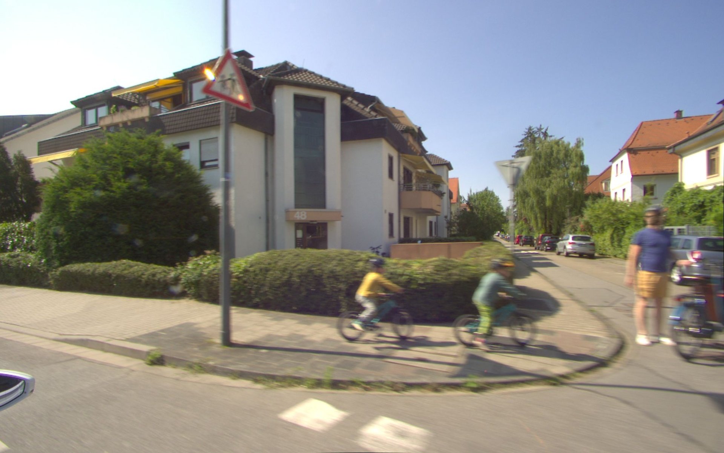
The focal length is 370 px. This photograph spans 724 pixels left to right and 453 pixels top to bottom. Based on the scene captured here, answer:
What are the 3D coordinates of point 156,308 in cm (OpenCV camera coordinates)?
(-423, 147, 759)

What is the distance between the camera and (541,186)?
4607 cm

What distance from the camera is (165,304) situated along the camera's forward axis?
25.7ft

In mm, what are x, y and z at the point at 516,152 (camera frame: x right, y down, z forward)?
(31665, -15864, 75876)

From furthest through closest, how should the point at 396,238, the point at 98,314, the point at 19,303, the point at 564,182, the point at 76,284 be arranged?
the point at 564,182 > the point at 396,238 > the point at 76,284 > the point at 19,303 > the point at 98,314

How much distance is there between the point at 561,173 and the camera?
46.3 metres

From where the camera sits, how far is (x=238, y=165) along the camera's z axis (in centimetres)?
1461

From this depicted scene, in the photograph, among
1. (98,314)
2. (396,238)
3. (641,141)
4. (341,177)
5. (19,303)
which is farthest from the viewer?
(641,141)

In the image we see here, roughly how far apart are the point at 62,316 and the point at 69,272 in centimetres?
311

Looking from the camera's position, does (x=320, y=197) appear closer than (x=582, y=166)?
Yes

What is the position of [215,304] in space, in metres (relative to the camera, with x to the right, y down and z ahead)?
(-3.07, 1.42, 7.70)

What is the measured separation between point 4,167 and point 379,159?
18.0 m

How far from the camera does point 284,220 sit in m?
15.9

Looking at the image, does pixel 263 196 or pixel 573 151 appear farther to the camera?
pixel 573 151

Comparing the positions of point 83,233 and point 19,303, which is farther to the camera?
point 83,233

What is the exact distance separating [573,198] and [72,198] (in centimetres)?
4948

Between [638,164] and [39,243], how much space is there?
4497cm

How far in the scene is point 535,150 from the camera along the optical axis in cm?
4850

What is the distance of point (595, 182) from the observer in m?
59.9

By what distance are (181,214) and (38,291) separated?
4075 mm

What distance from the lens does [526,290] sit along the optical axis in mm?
9531

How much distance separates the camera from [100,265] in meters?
9.41

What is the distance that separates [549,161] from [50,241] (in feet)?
171
